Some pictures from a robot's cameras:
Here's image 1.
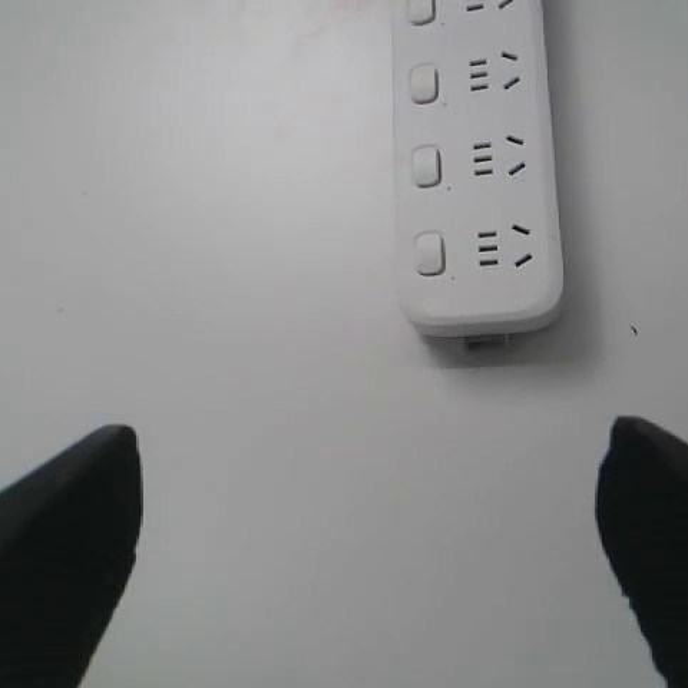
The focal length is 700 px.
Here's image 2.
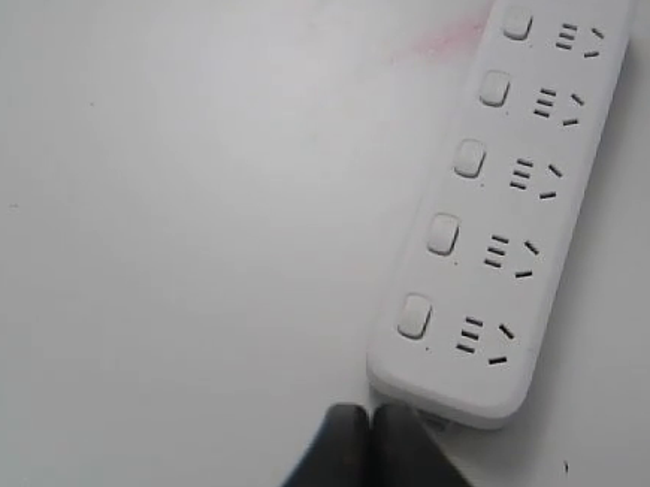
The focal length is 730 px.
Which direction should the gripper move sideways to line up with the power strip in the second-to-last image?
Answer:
right
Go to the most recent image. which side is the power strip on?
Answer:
right
